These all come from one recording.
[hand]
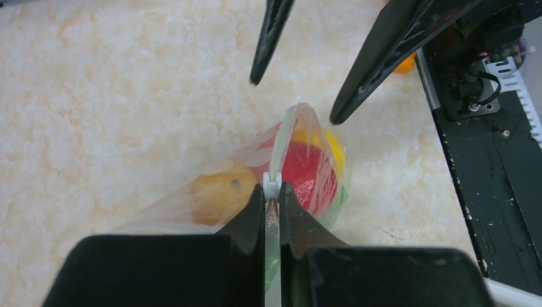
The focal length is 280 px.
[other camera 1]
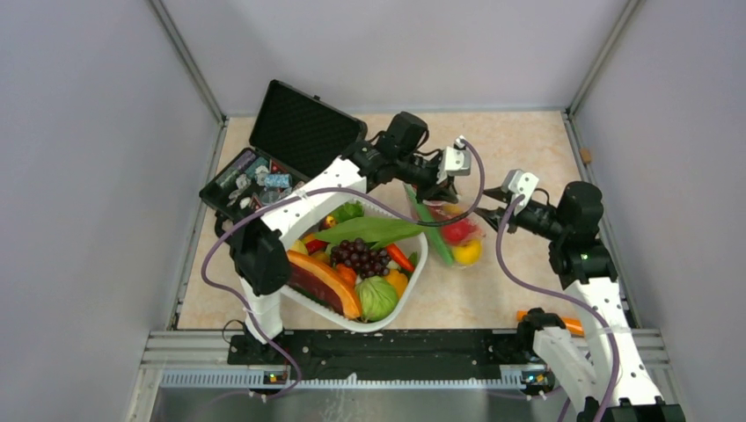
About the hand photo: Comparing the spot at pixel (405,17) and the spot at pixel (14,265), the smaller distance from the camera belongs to the spot at pixel (405,17).
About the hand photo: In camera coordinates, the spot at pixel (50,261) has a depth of 376 millimetres.
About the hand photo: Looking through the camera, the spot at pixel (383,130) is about 386 millimetres away.
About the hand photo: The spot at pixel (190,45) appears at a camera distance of 439 millimetres.
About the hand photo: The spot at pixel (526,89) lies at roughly 380 millimetres from the camera.
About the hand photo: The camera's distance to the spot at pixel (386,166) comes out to 375 millimetres.
